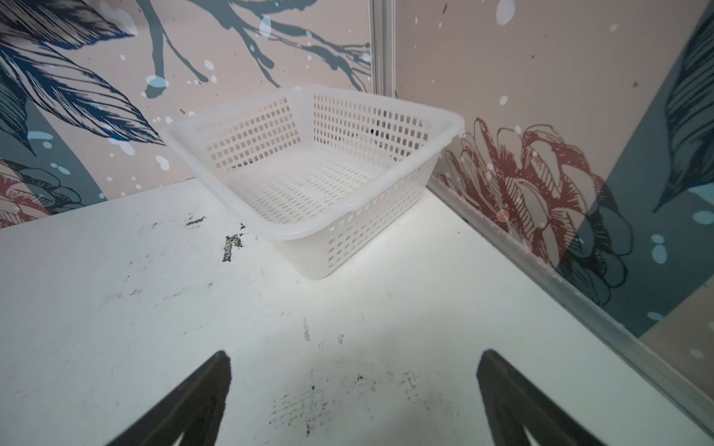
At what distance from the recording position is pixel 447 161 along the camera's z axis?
1.434 feet

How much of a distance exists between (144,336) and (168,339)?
2.7 centimetres

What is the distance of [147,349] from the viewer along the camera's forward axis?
0.229 m

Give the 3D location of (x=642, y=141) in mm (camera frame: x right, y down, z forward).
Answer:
(228, -58, 199)

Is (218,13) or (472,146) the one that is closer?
(472,146)

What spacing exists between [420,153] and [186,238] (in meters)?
0.321

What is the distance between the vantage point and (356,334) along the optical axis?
223mm

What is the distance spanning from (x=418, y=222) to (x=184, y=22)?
1.530 ft

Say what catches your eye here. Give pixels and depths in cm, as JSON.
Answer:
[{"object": "white basket", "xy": [316, 228], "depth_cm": 17.3}]

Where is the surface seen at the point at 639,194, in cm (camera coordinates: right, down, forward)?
(24.0, -2.0, 21.1)

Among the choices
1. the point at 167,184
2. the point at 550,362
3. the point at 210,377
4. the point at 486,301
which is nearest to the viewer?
the point at 210,377

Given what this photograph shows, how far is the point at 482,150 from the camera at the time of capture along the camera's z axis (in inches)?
13.93

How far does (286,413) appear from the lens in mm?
184

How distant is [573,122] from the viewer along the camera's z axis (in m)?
0.240

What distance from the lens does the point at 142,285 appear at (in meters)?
0.285

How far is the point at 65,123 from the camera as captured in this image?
40.4 cm

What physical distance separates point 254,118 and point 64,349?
1.178 feet

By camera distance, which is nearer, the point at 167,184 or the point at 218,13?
the point at 218,13
